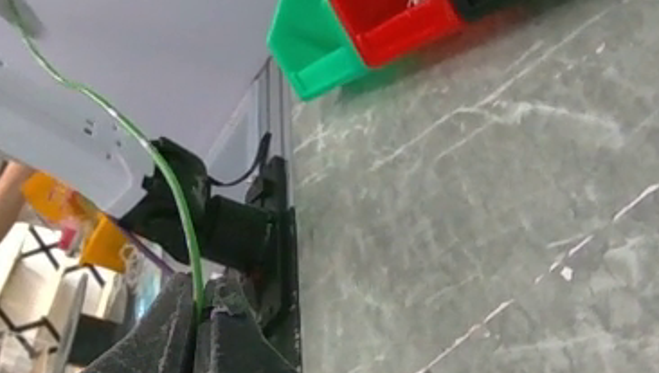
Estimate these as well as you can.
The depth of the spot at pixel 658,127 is 395 millimeters.
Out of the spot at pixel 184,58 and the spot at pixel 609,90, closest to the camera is the spot at pixel 609,90.
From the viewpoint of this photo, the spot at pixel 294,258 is 704 millimeters away.
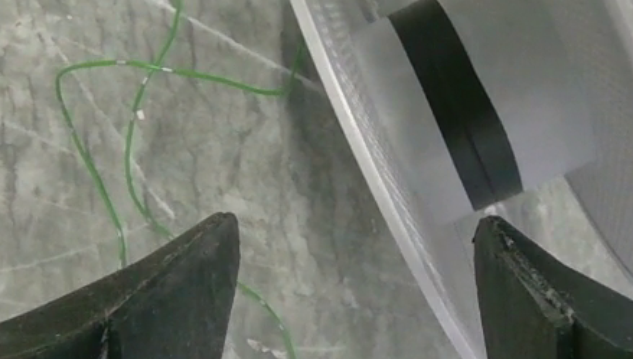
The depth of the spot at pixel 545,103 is 195 millimeters.
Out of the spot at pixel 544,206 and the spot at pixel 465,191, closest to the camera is the spot at pixel 465,191.
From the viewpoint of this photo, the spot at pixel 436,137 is 198 millimeters away.
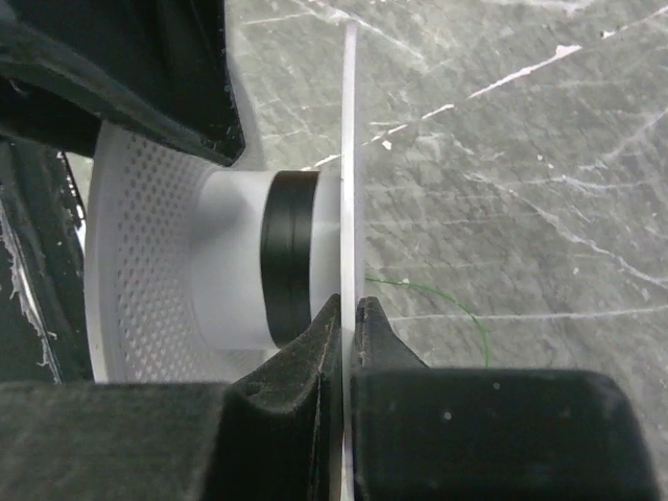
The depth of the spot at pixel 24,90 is 124 millimeters.
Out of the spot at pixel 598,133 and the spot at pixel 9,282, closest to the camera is the spot at pixel 598,133.
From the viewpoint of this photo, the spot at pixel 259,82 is 388 millimeters away.
